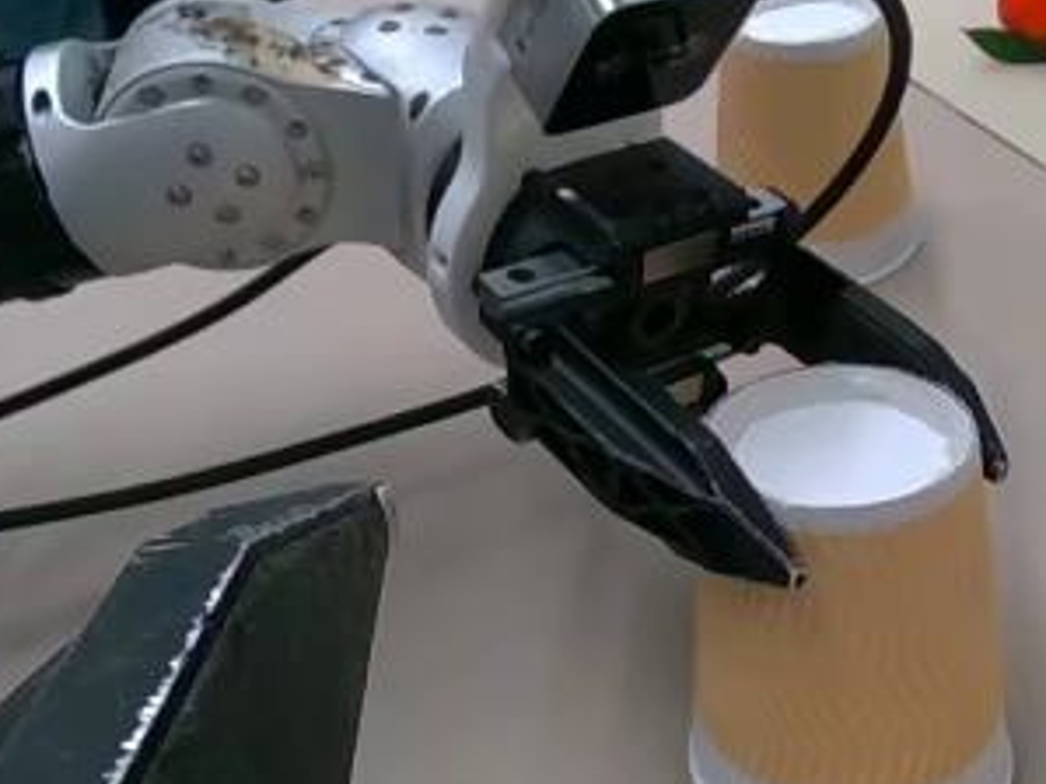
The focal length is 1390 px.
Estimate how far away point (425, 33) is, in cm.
33.7
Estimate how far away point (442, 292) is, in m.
0.32
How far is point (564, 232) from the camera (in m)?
0.29
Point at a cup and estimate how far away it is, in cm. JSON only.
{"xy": [851, 747], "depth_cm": 27.2}
